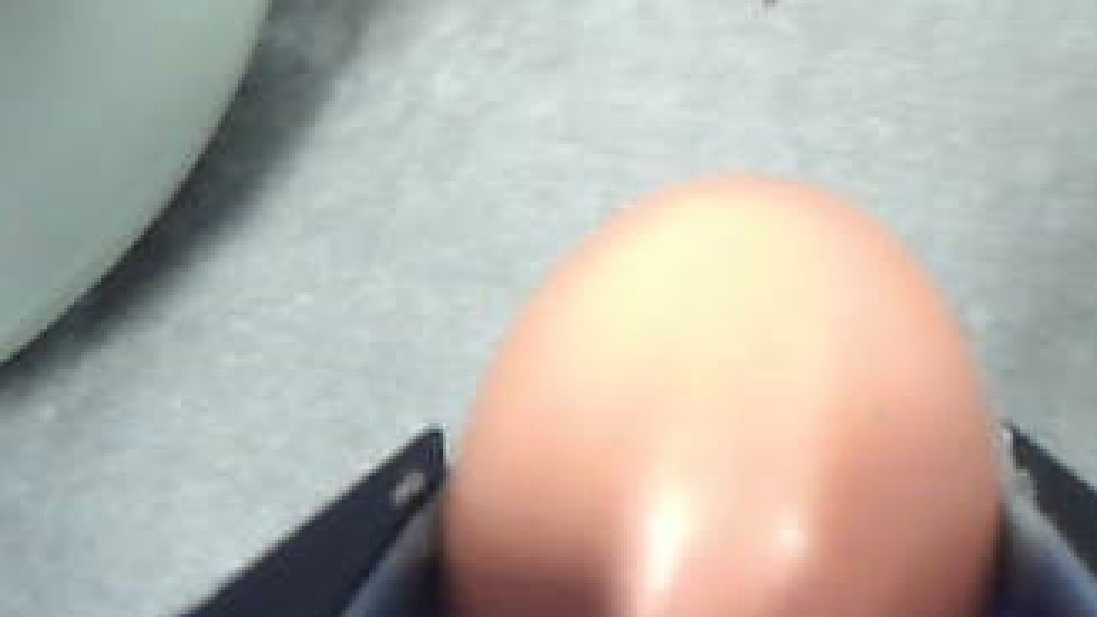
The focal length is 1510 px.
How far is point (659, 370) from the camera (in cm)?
11.0
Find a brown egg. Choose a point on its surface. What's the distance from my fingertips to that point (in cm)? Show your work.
Where the fingertips would meet: at (716, 468), depth ≈ 13.4 cm
Brown egg: at (726, 508), depth ≈ 10.2 cm
Ahead = object depth − fingertip depth = 10.2 − 13.4 = -3.2 cm
Right of the fingertips ≈ 0.1 cm
Down from the fingertips ≈ -0.3 cm
Straight-line distance = √(ahead² + right² + down²) = √((-3.2)² + 0.1² + (-0.3)²) = 3.2 cm
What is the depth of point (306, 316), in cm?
32.0
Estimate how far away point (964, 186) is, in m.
0.315
